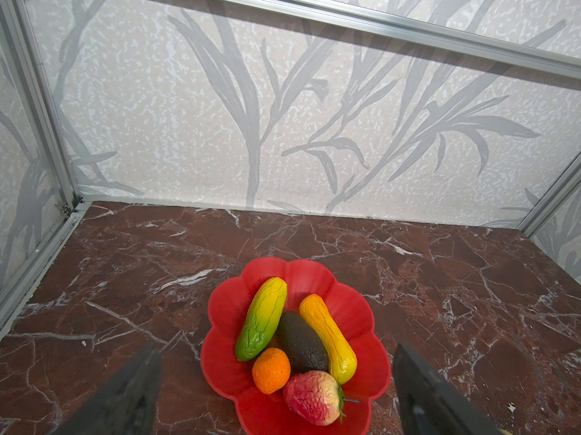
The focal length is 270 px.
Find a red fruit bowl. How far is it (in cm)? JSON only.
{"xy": [276, 428], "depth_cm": 29.7}
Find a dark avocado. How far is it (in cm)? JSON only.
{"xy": [300, 341], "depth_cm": 36.3}
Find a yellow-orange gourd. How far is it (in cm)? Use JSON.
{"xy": [314, 311], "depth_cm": 40.9}
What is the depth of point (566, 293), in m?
0.604
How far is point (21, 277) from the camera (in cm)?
46.8
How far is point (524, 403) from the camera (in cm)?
40.2
